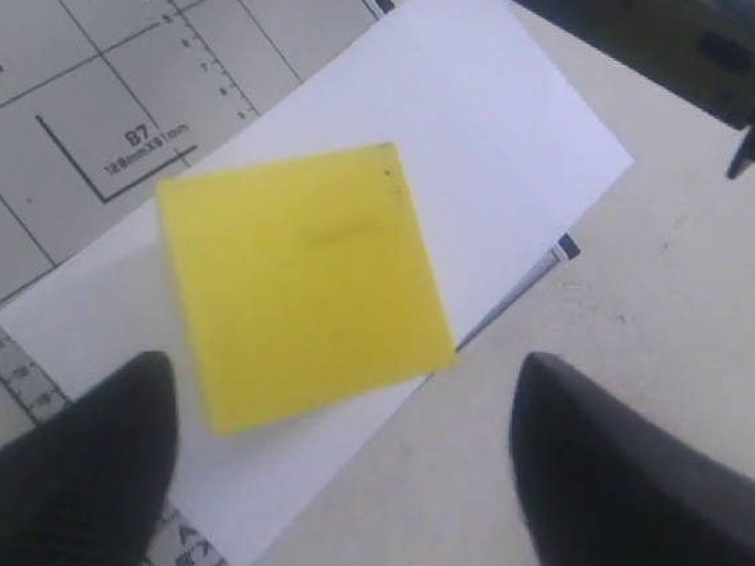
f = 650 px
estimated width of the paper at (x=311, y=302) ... 61mm
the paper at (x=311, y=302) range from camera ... 155mm
